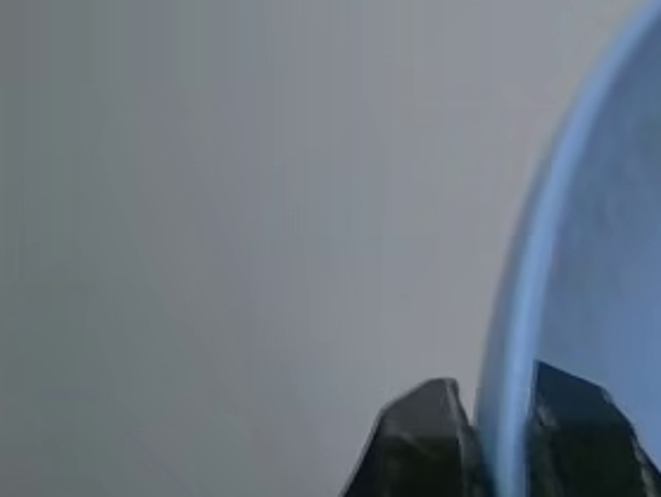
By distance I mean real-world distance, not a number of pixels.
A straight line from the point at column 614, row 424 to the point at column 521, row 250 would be 0.02 m long.
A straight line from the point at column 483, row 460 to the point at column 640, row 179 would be 0.06 m long.
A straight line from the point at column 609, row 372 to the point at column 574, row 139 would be 0.04 m long.
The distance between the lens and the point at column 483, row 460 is 0.07 m.
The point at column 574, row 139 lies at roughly 0.09 m from the camera.
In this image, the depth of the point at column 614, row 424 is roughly 0.07 m.
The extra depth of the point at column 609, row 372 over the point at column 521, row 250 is 0.03 m.
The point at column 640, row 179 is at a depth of 0.12 m.
